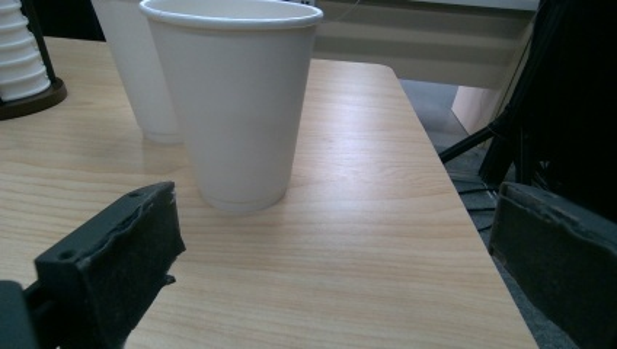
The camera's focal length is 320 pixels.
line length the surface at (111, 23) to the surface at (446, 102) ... 95.8 inches.
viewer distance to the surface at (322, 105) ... 13.7 inches.
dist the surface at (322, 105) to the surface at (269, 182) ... 7.3 inches.
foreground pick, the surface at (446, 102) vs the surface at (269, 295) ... The surface at (269, 295).
